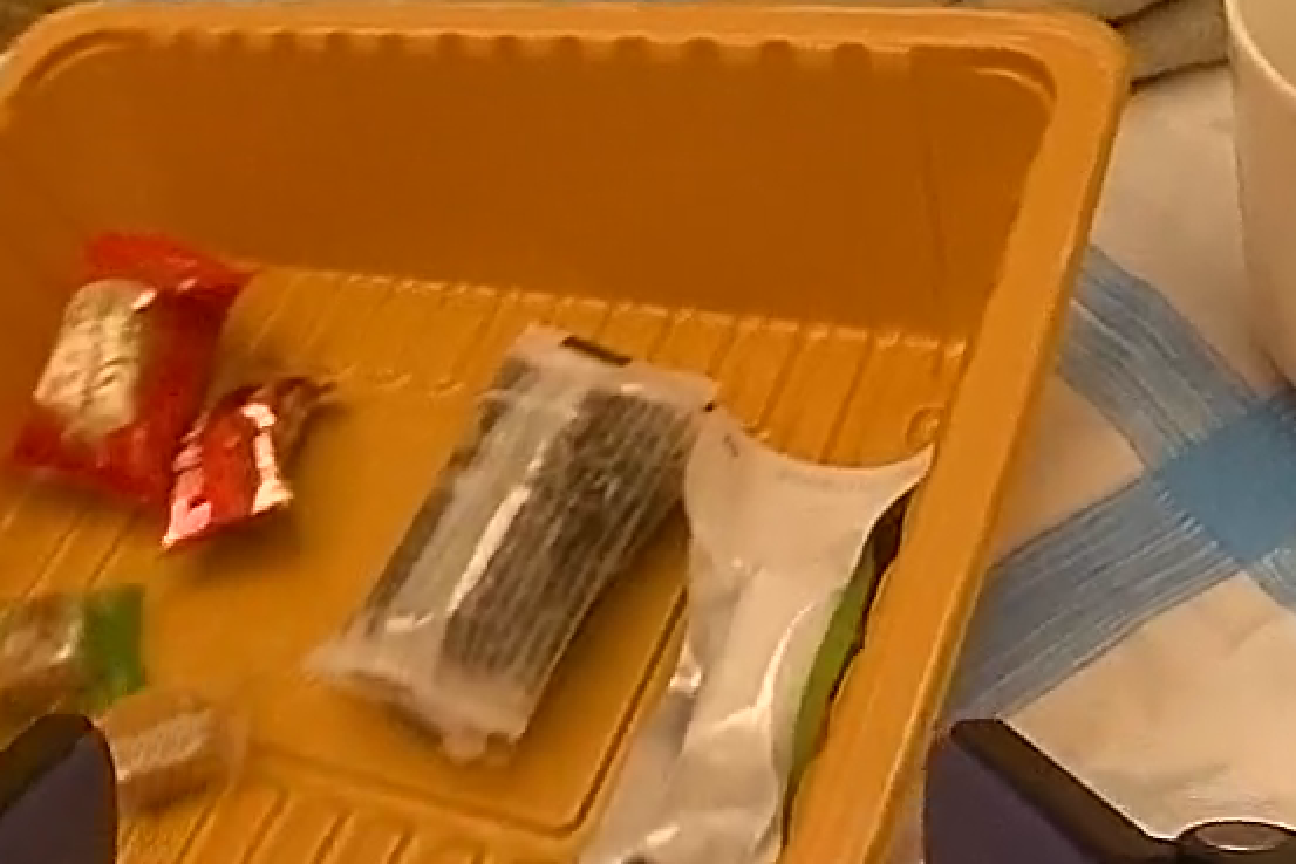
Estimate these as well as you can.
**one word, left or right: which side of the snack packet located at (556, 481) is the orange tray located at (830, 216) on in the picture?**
Right.

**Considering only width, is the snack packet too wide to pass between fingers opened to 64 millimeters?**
No.

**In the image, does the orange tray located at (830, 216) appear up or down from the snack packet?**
Up.

